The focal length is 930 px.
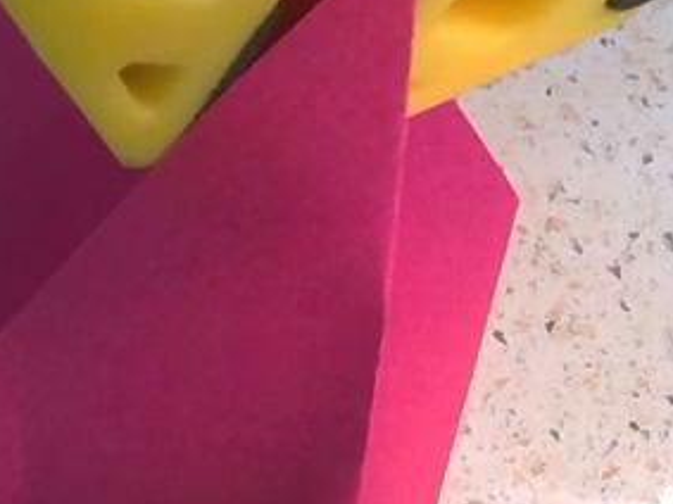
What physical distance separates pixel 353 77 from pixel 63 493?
0.058m

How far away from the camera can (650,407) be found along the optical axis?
15.0 centimetres

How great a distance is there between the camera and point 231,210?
0.259 feet

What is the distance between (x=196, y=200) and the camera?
0.080 m

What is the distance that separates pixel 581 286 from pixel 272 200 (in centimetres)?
9.1

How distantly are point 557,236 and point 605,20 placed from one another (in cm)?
7.7

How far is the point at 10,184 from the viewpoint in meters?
0.125

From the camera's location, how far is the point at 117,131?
7.2 centimetres

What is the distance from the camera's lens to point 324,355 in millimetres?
79

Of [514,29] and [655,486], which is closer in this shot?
[514,29]

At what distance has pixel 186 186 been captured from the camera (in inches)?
3.16

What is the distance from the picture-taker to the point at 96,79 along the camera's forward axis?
0.065m

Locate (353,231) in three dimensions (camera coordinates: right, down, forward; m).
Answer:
(0.001, -0.002, 0.075)

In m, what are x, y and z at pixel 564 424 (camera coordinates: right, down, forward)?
(0.035, 0.027, 0.145)

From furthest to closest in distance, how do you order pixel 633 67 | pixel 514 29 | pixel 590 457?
1. pixel 633 67
2. pixel 590 457
3. pixel 514 29

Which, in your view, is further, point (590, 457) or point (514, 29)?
point (590, 457)

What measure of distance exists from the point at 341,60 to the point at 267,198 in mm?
13
